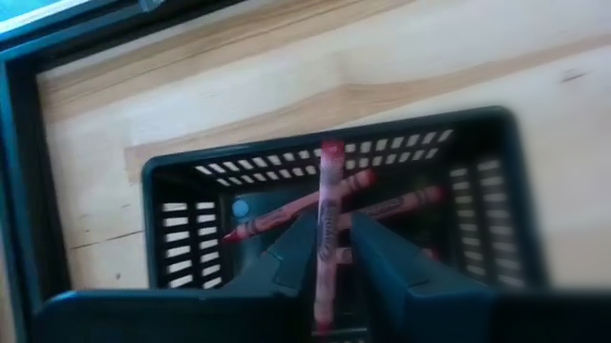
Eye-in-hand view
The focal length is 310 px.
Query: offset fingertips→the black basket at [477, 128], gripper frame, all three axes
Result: 2.3 in to the right, 1.2 in up and 1.1 in forward to reach the black basket at [477, 128].
